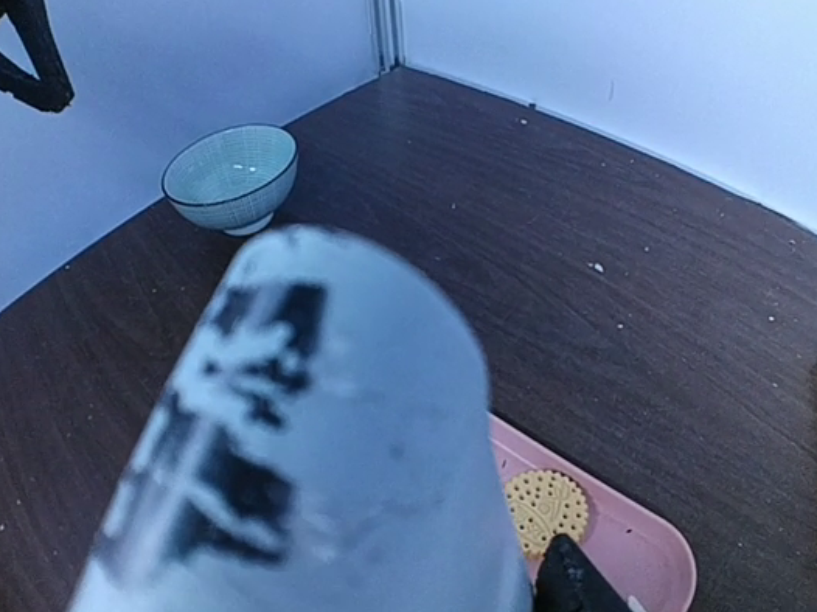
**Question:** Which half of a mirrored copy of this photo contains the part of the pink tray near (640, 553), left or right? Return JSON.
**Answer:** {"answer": "left"}

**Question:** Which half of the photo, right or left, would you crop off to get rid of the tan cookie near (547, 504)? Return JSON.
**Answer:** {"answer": "right"}

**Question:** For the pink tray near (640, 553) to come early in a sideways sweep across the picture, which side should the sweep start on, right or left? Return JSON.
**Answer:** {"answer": "right"}

